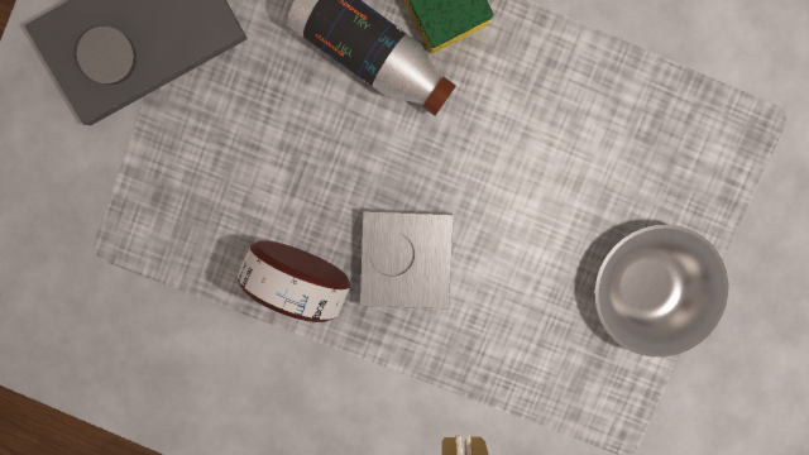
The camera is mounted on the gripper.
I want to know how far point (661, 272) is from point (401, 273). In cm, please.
23.1 cm

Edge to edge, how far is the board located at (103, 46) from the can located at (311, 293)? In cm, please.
15.5 cm

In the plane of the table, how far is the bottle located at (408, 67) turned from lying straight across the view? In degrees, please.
35°

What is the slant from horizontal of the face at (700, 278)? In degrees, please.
48°

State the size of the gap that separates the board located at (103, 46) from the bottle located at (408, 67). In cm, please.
4.0 cm

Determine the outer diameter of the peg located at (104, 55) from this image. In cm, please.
4.5 cm

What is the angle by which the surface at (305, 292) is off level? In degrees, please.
19°

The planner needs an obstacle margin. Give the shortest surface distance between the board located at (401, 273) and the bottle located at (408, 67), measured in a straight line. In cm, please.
8.0 cm

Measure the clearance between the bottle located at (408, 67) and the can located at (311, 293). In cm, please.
14.7 cm

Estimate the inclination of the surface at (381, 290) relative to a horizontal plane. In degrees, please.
0°

